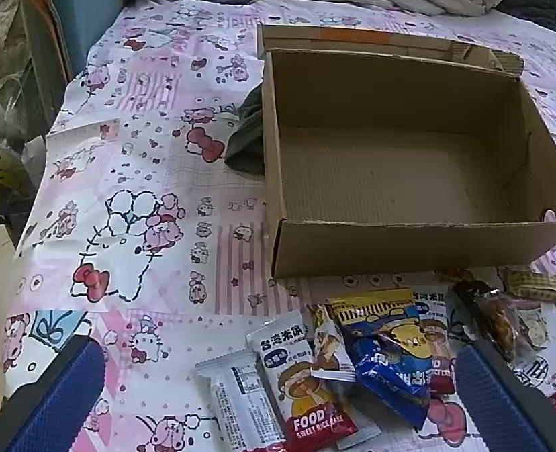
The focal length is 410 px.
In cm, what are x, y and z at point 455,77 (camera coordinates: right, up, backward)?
(18.5, 15.4, -38.4)

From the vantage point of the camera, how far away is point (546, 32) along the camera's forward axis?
3.325 feet

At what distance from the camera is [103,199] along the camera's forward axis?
1.296 feet

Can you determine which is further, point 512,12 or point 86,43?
point 512,12

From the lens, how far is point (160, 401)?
261 millimetres

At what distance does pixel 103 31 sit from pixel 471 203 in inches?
27.27

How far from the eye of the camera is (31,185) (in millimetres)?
682

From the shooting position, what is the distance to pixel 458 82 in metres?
0.389

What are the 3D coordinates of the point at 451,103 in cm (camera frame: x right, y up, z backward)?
(19.2, 13.5, -41.7)

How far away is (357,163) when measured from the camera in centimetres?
42.3

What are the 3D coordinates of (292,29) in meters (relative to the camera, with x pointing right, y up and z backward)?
(0.019, 0.260, -0.505)

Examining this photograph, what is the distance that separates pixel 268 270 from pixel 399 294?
113 millimetres

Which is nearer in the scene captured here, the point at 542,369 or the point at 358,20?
the point at 542,369

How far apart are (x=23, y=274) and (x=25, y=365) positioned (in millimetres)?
109

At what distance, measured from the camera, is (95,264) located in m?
0.344

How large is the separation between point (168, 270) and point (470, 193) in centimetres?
32.0

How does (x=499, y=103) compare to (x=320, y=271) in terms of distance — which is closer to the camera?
(x=320, y=271)

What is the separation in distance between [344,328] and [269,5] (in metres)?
0.873

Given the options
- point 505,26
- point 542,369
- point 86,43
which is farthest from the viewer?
point 505,26

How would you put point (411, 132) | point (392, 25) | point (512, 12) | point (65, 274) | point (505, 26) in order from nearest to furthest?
point (65, 274), point (411, 132), point (392, 25), point (505, 26), point (512, 12)

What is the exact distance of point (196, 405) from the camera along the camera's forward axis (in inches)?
10.35

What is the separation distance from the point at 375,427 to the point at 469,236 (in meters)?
0.158

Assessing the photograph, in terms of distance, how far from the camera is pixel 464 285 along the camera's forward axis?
1.117ft
